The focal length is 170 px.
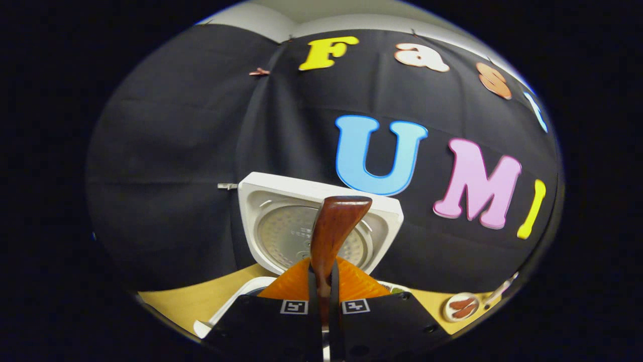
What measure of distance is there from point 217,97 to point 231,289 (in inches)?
40.43

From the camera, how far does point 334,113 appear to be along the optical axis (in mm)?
600

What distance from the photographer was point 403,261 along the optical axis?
0.521 metres

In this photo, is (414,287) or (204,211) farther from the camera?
(204,211)

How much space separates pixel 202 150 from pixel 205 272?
806mm

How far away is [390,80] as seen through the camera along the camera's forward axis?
0.488 m

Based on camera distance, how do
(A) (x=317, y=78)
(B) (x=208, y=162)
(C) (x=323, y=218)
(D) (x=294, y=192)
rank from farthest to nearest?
(B) (x=208, y=162), (A) (x=317, y=78), (D) (x=294, y=192), (C) (x=323, y=218)

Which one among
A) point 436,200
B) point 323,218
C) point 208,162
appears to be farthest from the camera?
point 208,162

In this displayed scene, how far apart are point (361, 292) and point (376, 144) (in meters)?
0.571

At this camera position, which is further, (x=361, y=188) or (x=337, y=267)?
(x=361, y=188)

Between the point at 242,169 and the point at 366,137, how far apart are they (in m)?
0.619

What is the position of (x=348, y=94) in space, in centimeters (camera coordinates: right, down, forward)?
(10.9, -42.5, 56.9)

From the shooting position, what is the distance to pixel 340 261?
0.126 meters

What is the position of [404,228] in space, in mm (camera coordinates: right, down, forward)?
(304, 185, 521)

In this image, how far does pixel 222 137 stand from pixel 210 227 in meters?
0.594

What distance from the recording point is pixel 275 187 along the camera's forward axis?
20.7 centimetres

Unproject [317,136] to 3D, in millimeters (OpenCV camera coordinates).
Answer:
(-23, -225, 638)

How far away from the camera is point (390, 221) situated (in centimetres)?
18.8

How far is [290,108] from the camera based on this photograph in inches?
25.78

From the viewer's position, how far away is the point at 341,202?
9.7cm

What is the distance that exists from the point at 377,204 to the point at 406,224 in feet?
1.391

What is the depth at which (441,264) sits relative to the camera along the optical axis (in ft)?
1.425
